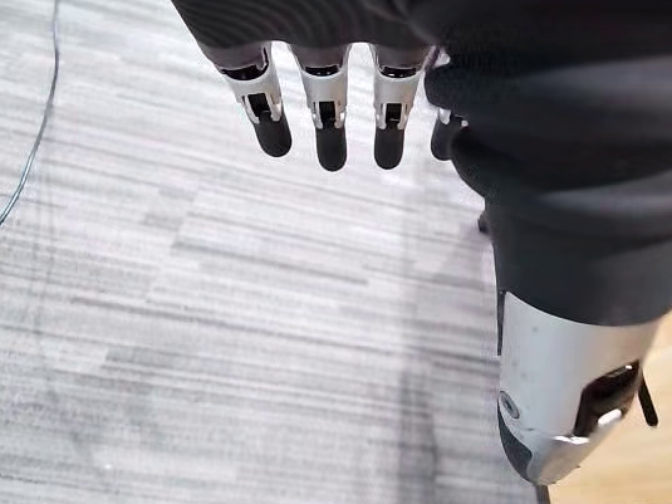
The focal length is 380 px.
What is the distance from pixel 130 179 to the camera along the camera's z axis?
33.42 inches

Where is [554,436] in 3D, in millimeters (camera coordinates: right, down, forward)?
(76, 64, 125)

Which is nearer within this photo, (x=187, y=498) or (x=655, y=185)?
(x=655, y=185)

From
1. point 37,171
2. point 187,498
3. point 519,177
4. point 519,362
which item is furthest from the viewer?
point 37,171

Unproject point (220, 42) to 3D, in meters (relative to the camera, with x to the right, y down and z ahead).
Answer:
(-0.031, -0.058, 0.109)

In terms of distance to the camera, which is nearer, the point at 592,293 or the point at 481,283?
the point at 592,293

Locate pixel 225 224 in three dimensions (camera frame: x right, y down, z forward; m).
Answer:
(-0.231, -0.058, 0.829)

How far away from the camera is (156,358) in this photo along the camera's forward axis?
0.652m

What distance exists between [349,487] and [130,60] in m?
1.145

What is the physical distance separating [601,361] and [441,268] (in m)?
0.798

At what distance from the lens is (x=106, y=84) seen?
99.6cm

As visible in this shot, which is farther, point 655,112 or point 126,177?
point 126,177

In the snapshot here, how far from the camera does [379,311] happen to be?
2.562 ft

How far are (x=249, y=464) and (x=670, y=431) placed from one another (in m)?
0.574

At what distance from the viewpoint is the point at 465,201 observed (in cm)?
103.9

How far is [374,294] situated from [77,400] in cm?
52.5

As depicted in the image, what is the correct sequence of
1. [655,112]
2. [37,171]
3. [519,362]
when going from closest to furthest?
[655,112], [519,362], [37,171]

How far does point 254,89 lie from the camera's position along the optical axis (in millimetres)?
136

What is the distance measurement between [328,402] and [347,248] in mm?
338

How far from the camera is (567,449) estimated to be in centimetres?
12.8

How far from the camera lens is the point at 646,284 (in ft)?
0.259

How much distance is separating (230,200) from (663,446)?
33.53 inches

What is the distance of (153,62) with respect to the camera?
1.090 m
